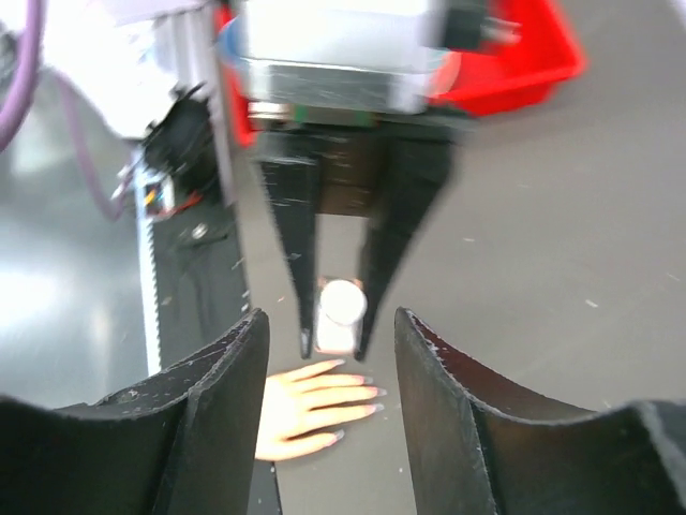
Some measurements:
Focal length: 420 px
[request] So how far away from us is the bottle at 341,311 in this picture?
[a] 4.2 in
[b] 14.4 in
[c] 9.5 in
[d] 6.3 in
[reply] [d] 6.3 in
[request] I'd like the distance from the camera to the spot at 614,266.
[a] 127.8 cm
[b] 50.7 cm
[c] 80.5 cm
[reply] [b] 50.7 cm
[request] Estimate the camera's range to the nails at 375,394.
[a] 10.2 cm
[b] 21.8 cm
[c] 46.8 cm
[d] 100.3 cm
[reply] [c] 46.8 cm
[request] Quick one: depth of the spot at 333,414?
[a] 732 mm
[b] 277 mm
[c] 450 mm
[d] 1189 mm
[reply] [c] 450 mm
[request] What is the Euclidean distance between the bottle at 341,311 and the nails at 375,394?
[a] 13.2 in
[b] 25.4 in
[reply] [a] 13.2 in
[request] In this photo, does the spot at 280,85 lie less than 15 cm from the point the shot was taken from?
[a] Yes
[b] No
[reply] [a] Yes
